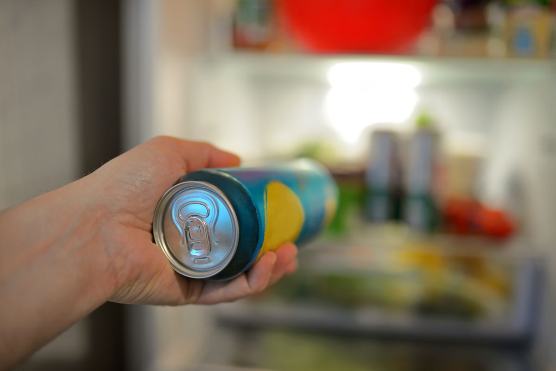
Prompt: Tell me the distance from the viewpoint to the can top rim. Tell me briefly.
Response: Approximately 337 millimetres.

Prompt: is the canned drink in fridge at (241,215) further away than 100 millimetres from cam
Answer yes or no.
Response: Yes

Prompt: Compute the depth of the can lid in camera coordinates. Tell me briefly.
Response: 328 millimetres.

Prompt: How much distance separates the camera from the spot at pixel (188,249)? Tell me briefly.
Response: About 333 millimetres.

Prompt: In this picture, how far from the camera is the spot at pixel (100,210)? Answer in a sentence.
Response: I'd estimate 325 millimetres.

Prompt: Tell me how far into the scene the spot at pixel (44,248) sits, measured from the camera. Tell me briefly.
Response: 297 millimetres.

Prompt: Where along the depth axis is the spot at pixel (165,279), counting from the camera? Answer in a sentence.
Response: That's 351 millimetres.

Prompt: For the log: distance between the can top rim at (161,226) and the spot at pixel (188,249)? Tell me briefly.
Response: 21 millimetres or so.

